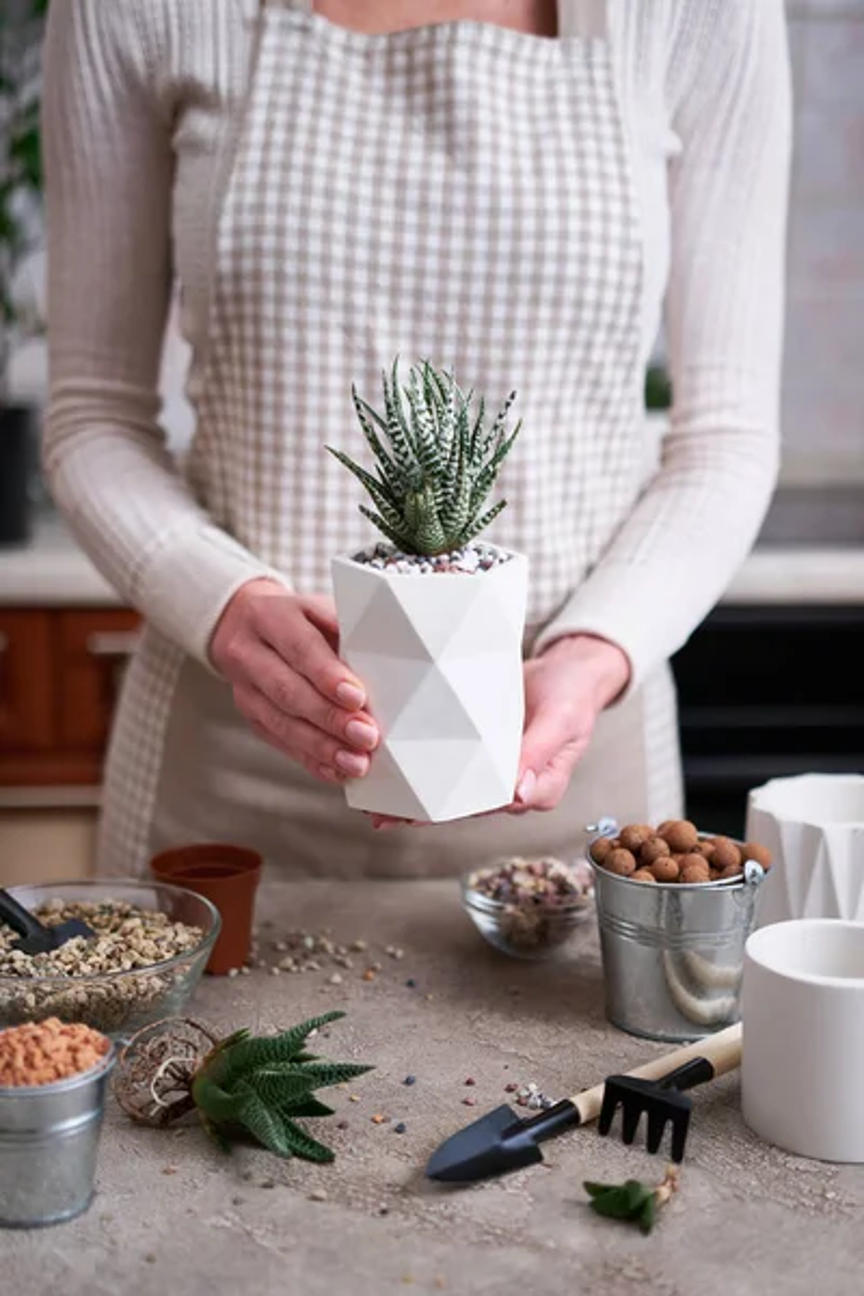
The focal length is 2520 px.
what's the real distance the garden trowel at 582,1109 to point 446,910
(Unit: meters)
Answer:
Approximately 0.30 metres.
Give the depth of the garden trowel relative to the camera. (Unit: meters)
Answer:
Approximately 1.11 metres.
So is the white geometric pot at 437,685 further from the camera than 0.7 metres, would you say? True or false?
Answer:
True.
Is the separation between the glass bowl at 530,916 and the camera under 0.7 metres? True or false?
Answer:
False.
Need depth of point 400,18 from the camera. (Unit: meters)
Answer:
Approximately 1.46 metres.
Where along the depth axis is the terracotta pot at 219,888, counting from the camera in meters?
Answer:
Approximately 1.29 metres.
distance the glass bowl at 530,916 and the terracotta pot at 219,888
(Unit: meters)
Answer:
Approximately 0.16 metres.
